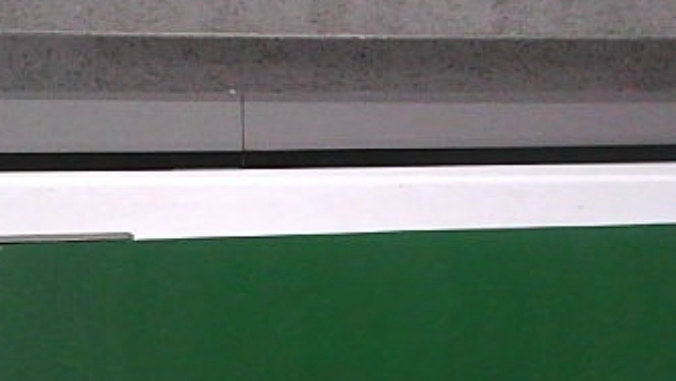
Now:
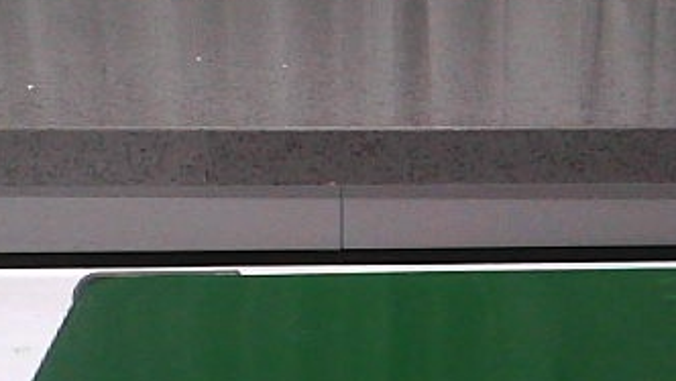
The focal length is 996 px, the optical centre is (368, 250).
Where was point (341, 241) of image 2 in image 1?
[242, 142]
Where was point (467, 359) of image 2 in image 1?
[359, 354]
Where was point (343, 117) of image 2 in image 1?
[243, 17]
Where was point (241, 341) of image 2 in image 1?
[133, 330]
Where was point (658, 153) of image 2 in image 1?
[568, 63]
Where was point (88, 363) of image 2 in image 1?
out of view
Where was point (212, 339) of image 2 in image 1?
[104, 328]
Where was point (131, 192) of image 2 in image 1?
[17, 97]
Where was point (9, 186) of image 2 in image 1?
out of view
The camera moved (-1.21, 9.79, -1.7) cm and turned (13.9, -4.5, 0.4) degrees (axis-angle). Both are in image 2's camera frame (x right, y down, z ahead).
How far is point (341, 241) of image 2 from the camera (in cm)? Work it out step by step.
Match in image 1: (242, 142)
Lens distortion: small
Corrected for the turn = (242, 142) rotated by (-13.9, 4.5, -0.4) degrees = (321, 386)
Shift in y = 386 − 241 = 145 px
Pixels from centre = 386 − 250 = 136 px
Depth = (focal length × move down − pixels from centre × move ahead) / shift = (996 × 9.79 − 136 × (-1.7)) / 145 = (9750.84 − (-231.2)) / 145 = 9982.04 / 145 = 68.8 cm
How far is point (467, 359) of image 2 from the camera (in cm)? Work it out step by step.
Match in image 1: (359, 354)
Lens distortion: small
Corrected for the turn = (359, 354) rotated by (-13.9, 4.5, -0.4) degrees = (441, 610)
Shift in y = 610 − 359 = 251 px
Pixels from centre = 610 − 250 = 360 px
Depth = (focal length × move down − pixels from centre × move ahead) / shift = (996 × 9.79 − 360 × (-1.7)) / 251 = (9750.84 − (-612)) / 251 = 10362.84 / 251 = 41.3 cm
